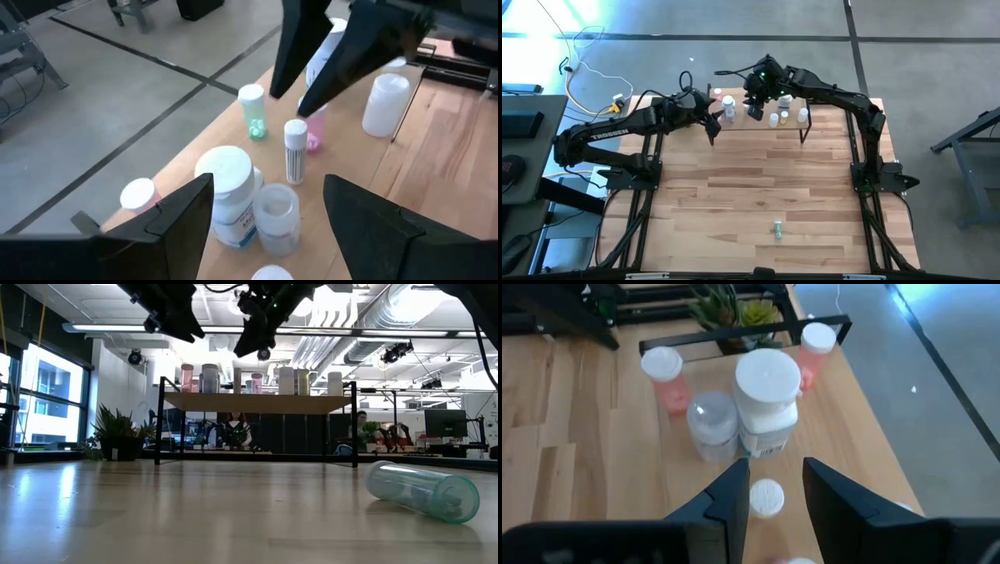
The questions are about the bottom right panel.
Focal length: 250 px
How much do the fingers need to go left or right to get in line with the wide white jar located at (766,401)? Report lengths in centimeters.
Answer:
0.4 centimetres left.
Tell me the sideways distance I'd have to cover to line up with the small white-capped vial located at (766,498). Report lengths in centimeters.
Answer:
0.5 centimetres left.
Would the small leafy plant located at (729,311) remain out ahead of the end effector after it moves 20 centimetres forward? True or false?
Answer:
True.
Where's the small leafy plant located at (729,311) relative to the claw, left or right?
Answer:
Left.
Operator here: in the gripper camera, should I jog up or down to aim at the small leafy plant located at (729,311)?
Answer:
Up.
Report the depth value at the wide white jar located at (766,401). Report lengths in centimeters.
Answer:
14.0 centimetres.
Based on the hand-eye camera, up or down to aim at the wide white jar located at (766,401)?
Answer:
Up.
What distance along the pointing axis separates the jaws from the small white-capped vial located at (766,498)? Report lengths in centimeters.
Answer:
1.2 centimetres.
